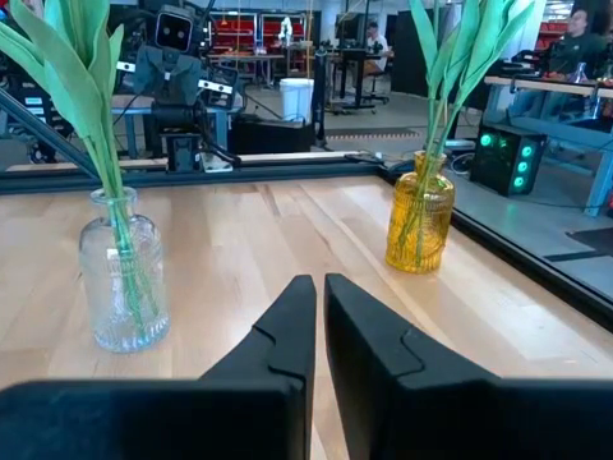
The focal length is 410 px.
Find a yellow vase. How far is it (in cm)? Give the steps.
Position in the image: (422, 206)
Edges: (393, 208), (450, 217)
Size in pixels = √((450 − 393)² + (217 − 208)²) = 58 px
Real size ≈ 6.0 cm
Distance from the camera = focal length × real size / size in pixels = 410 × 6.0 / 58 = 42.4 cm
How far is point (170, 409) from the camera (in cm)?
3.4
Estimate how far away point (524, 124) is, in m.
3.360
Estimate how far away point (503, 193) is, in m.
3.328
